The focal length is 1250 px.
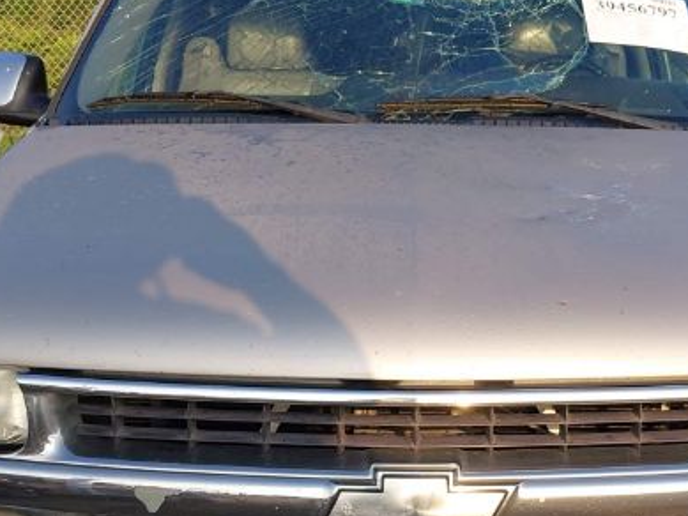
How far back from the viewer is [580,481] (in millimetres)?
2018

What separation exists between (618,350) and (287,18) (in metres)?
1.86

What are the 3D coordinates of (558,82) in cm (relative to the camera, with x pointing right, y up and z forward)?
(58, 47, 337)

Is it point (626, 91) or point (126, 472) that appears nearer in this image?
point (126, 472)

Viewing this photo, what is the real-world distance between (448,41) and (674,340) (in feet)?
5.36

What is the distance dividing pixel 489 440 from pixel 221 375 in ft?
1.48

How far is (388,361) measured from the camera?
6.59ft

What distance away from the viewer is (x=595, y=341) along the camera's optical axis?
2.03 m

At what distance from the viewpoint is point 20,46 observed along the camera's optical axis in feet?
37.9

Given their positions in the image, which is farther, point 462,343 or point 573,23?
point 573,23

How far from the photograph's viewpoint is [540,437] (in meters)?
2.05

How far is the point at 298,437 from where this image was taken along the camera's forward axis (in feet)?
6.78

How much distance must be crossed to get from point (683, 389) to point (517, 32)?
5.56ft

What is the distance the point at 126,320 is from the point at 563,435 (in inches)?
29.7

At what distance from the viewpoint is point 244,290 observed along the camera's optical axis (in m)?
2.17

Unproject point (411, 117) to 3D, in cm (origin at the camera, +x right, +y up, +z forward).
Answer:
(17, 35, 318)

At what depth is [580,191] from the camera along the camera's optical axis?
8.60 feet

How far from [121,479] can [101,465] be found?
0.15 feet

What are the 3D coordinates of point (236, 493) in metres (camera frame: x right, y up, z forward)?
(-0.18, -0.39, 2.04)

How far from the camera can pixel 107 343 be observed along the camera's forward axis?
2.09 meters

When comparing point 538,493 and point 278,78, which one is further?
point 278,78
